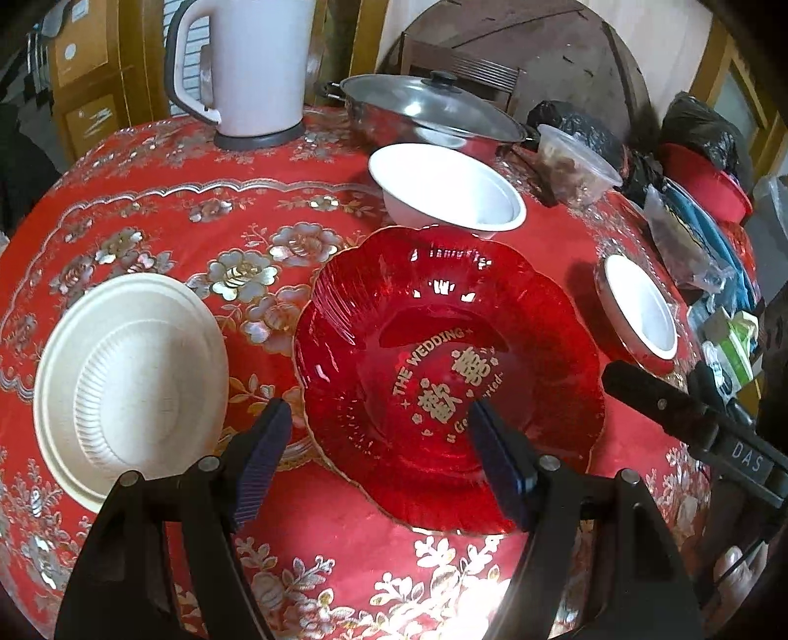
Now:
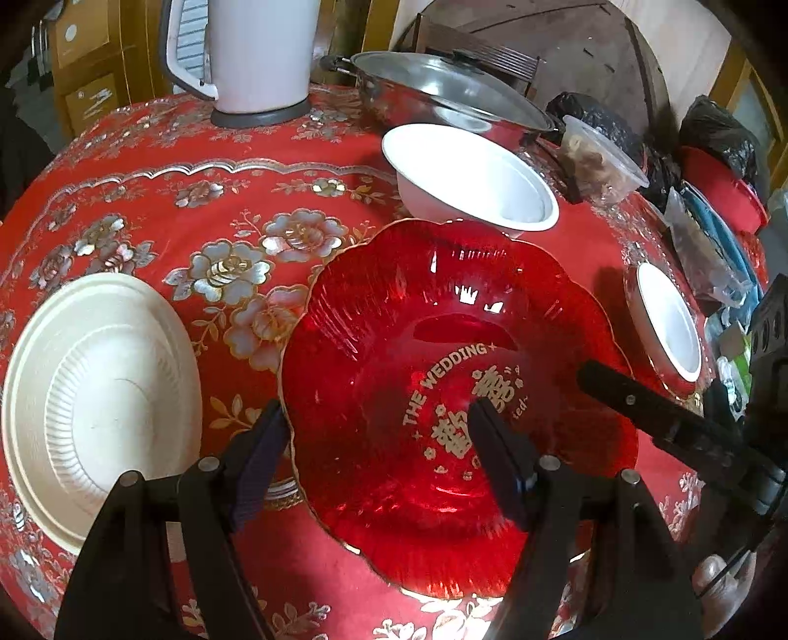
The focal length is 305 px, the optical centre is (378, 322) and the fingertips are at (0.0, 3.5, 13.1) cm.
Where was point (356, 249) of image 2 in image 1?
[348, 252]
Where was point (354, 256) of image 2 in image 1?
[347, 259]
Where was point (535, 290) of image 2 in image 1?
[506, 282]
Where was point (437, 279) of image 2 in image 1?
[418, 275]
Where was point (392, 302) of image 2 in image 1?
[381, 295]
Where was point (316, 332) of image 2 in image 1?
[318, 323]
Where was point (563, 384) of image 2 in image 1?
[536, 363]
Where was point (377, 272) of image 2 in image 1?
[367, 271]
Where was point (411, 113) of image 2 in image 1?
[394, 134]
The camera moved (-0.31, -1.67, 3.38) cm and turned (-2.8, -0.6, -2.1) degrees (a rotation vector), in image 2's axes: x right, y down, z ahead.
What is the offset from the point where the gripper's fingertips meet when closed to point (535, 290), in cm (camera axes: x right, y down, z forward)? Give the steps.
Match in image 1: (506, 282)
Lens distortion: too large to triangulate
Depth ≈ 17.6 cm
Right of the camera ≈ 10.1 cm
Down from the camera ≈ -2.1 cm
Offset = (right, down, depth) - fingertips = (10.1, -2.1, 17.6) - (0.0, 3.5, 13.1) = (10.1, -5.6, 4.5) cm
Would the fingertips close on that exact spot? no
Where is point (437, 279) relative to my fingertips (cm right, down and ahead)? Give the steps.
Match in image 1: (418, 275)
Lens distortion: small
Corrected for the turn = (418, 275) rotated by (2.8, 0.6, 2.1) degrees = (424, 261)
Parallax in y = 261 - 279 = -18 px
Pixels from centre = 261 - 322 = -61 px
Depth = (focal length * move down - pixels from centre * move ahead) / parallax = (305 * (-1.67) - (-61) * 3.38) / (-18) = (-509.35 - (-206.18)) / (-18) = -303.17 / (-18) = 16.8 cm
Right of the camera = (x - centre x) * depth / focal length = (437 - 378) * 16.8 / 305 = 3.2 cm
Down from the camera = (y - centre y) * depth / focal length = (279 - 322) * 16.8 / 305 = -2.4 cm
Offset = (right, down, depth) - fingertips = (3.2, -2.4, 16.8) - (0.0, 3.5, 13.1) = (3.2, -5.9, 3.7) cm
Would the fingertips close on that exact spot? no
